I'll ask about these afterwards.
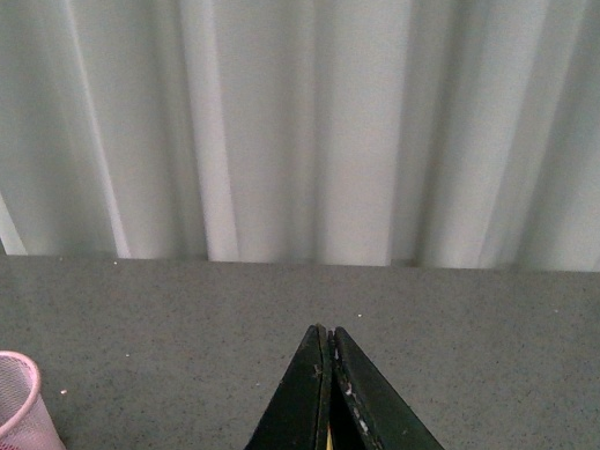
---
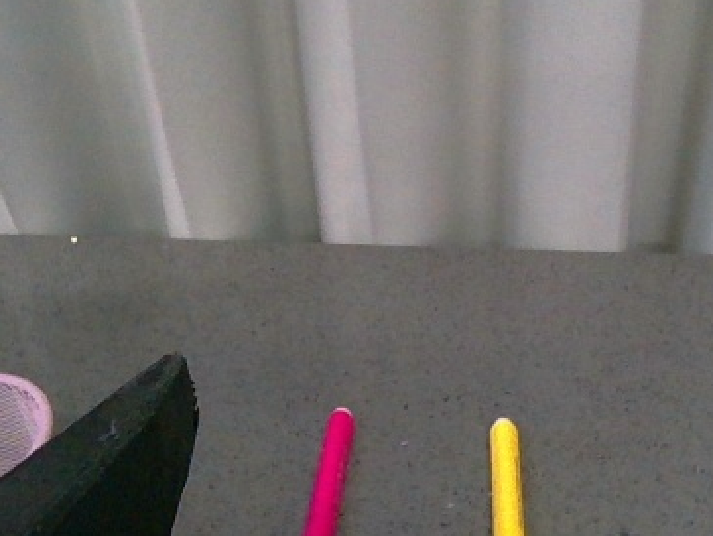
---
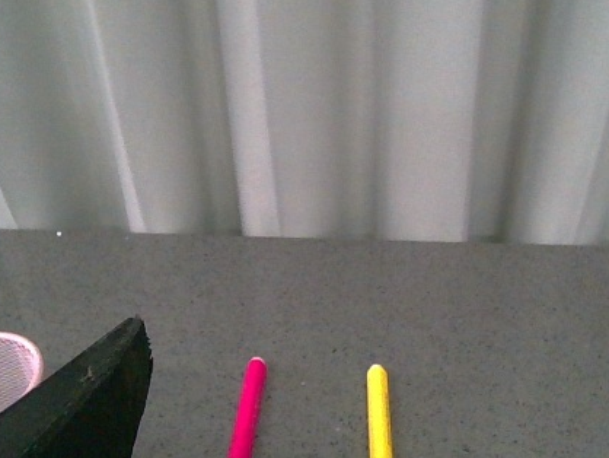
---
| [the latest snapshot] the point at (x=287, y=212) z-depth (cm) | 63.7 |
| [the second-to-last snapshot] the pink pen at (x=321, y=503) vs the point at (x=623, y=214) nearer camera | pink pen at (x=321, y=503) |
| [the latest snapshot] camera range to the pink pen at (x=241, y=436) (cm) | 41.6 |
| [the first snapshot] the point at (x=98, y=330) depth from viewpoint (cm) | 50.7 |
